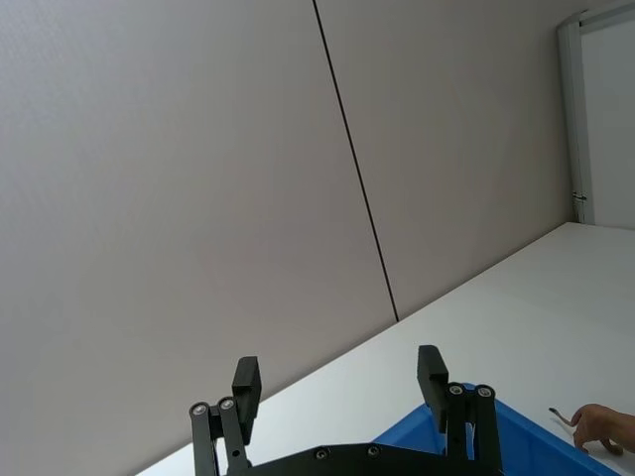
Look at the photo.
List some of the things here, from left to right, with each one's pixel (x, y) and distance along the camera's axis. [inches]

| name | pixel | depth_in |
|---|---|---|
| blue plastic bin | [528, 449] | 11.7 |
| brown toy animal | [615, 449] | 13.0 |

